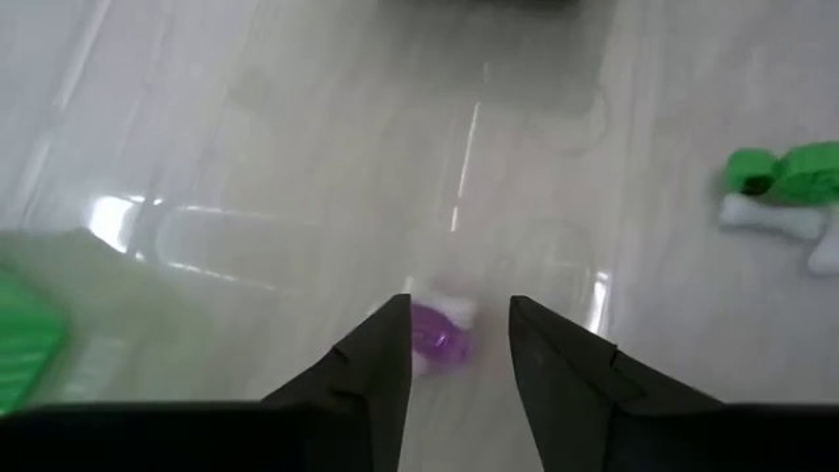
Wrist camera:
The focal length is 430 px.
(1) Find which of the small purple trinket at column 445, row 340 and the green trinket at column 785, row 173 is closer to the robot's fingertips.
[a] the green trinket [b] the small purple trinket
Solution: b
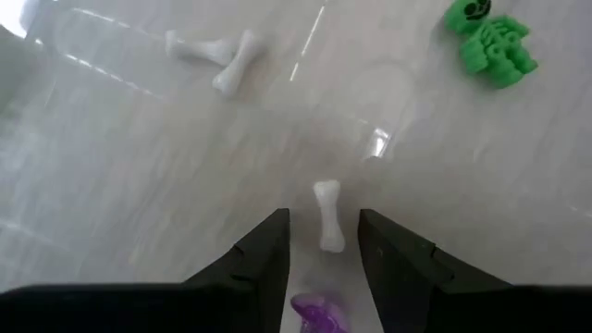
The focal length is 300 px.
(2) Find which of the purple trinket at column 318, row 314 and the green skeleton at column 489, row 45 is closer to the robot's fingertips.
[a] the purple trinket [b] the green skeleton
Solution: a
